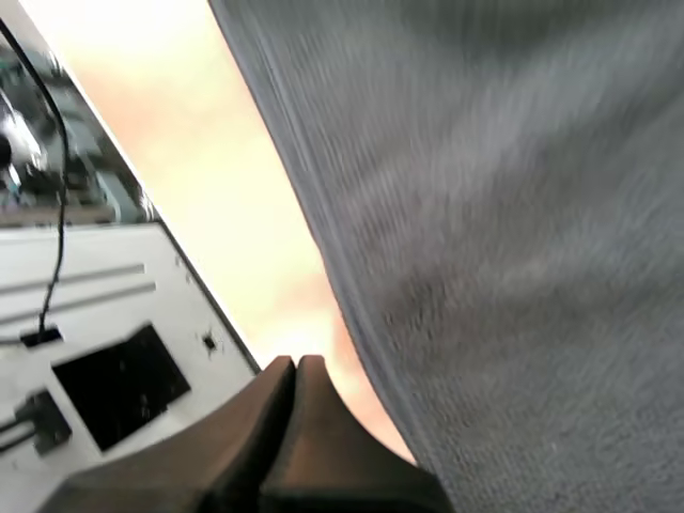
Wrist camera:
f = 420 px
The picture puts the point at [309, 77] at a depth of 0.12m.
Seen from the camera, the towel at [513, 214] lies at a depth of 0.11m.
In the real scene, the point at [509, 421] and the towel at [513, 214] are separated by 0.06m, point to point.
